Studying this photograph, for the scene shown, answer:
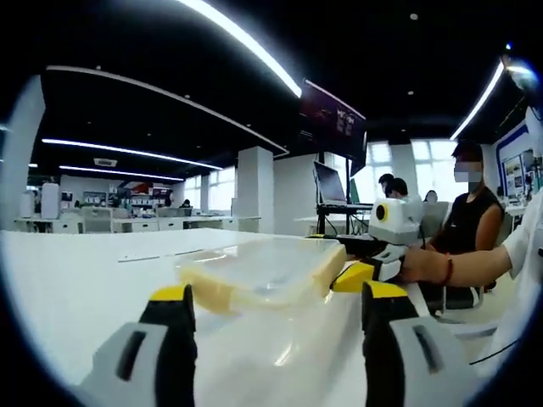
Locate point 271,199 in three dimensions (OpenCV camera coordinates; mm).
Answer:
(-137, -81, 4667)

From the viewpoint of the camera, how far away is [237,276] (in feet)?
0.388

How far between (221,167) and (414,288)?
6.056 m

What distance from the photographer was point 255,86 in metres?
2.384

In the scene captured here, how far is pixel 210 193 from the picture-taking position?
5.920 m

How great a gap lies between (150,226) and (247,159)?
10.287 ft

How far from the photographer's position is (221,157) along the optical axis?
518.2 centimetres

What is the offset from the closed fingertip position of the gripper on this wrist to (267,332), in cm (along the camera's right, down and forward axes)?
(-0.6, 8.2, 2.3)

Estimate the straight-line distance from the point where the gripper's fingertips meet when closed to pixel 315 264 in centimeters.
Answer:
4.1

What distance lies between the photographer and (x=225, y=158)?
17.407 ft

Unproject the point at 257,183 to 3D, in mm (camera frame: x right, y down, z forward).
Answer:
(-456, -465, 4313)

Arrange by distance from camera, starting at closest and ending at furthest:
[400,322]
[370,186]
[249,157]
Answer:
[400,322] → [370,186] → [249,157]

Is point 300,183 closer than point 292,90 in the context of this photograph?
No

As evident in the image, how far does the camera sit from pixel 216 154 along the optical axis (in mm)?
4980

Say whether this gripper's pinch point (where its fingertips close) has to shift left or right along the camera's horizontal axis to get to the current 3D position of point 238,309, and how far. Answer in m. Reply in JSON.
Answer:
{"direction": "left", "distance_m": 0.021}

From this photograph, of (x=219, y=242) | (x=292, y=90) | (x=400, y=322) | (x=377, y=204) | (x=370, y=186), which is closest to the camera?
(x=400, y=322)

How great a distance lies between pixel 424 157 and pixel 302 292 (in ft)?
16.605

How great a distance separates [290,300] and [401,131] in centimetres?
466.1

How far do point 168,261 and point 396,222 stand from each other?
478 mm

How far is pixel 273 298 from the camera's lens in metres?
0.094

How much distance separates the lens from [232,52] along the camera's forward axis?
1.609 m

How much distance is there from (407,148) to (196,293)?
16.698 ft

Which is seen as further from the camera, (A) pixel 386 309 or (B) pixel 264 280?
(B) pixel 264 280

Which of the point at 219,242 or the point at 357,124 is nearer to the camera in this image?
the point at 219,242

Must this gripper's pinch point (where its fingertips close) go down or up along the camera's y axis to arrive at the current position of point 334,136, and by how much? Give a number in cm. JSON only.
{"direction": "up", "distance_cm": 43.5}

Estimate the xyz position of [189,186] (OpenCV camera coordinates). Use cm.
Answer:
(-312.8, -60.1, 591.9)

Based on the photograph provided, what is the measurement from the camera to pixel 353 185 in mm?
1627
